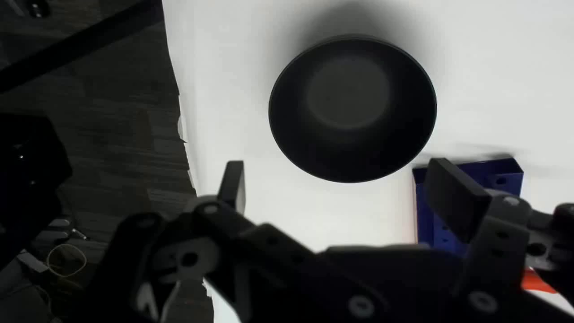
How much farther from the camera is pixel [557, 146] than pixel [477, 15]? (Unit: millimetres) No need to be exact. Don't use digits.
fifty-four millimetres
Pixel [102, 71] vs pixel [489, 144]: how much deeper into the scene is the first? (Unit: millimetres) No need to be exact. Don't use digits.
one thousand thirty-six millimetres
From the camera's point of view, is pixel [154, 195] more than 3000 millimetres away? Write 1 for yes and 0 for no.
0
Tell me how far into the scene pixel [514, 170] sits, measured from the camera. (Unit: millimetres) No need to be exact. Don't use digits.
four hundred seventeen millimetres
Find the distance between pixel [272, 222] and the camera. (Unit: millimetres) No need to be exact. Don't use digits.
five hundred fifty-nine millimetres
